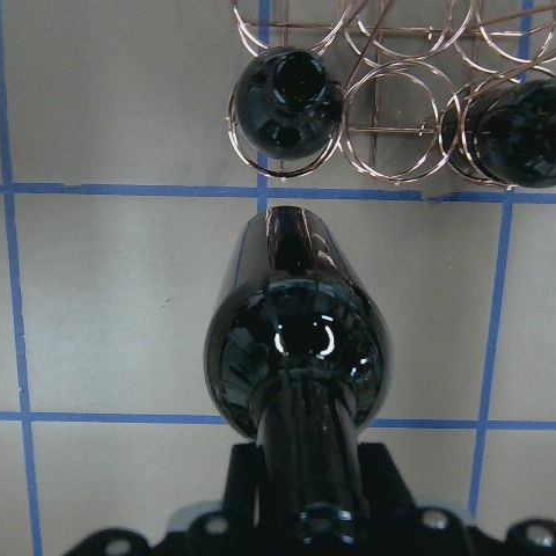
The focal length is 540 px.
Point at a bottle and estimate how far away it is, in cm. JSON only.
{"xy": [287, 99], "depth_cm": 25.4}
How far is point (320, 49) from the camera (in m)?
0.478
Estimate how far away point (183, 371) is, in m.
0.554
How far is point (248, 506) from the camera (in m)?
0.122
